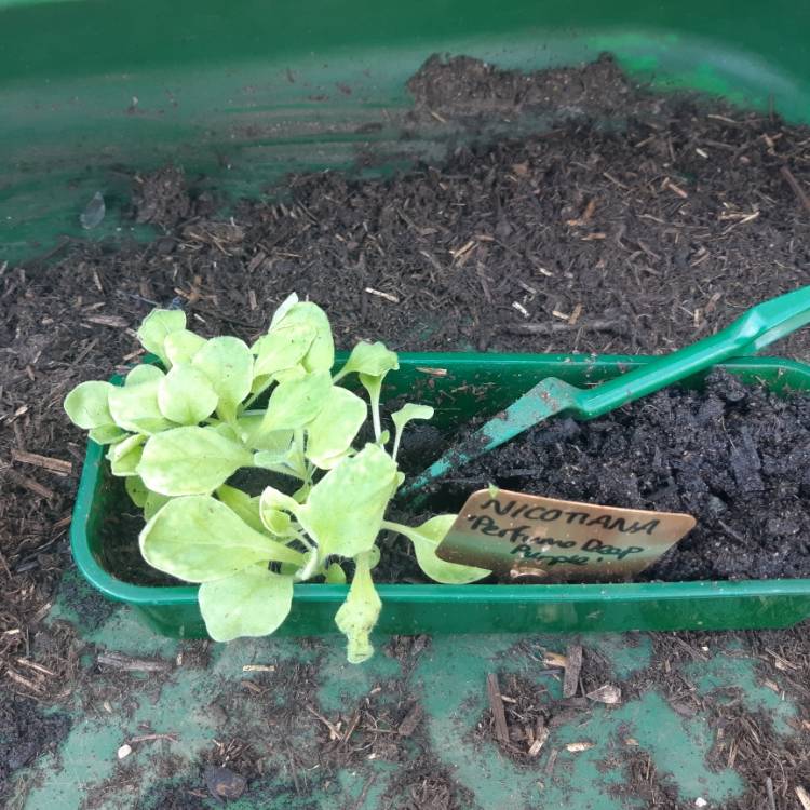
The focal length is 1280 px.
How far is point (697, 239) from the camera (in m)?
0.662
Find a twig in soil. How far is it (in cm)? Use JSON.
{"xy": [566, 327], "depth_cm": 62.5}
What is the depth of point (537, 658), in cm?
52.7
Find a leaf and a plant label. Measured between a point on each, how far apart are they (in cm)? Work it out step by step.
Leaf: at (206, 540), depth ≈ 44.2 cm
Plant label: at (557, 537), depth ≈ 46.9 cm
Difference across the image ≈ 12.4 cm
Depth difference = 46.9 - 44.2 = 2.7 cm
Distance = √(difference across the image² + depth difference²) = √(12.4² + 2.7²) = 12.7 cm
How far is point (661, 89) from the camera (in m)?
0.741
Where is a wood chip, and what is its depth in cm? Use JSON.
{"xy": [132, 662], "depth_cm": 52.6}
